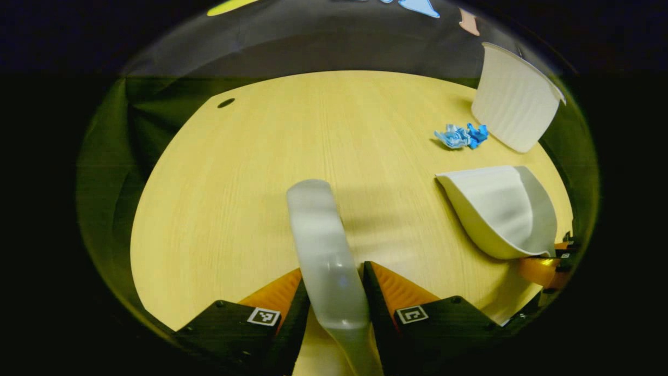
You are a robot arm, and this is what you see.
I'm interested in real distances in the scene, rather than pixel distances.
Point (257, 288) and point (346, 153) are 20.7 centimeters apart.
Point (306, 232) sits 12.0 centimeters from the camera.
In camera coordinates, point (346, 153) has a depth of 22.1 centimeters.
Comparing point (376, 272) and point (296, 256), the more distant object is point (296, 256).
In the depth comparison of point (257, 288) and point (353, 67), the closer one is point (257, 288).
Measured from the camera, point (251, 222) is 16.7 centimeters away.
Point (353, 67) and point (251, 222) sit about 61.4 centimeters from each other.
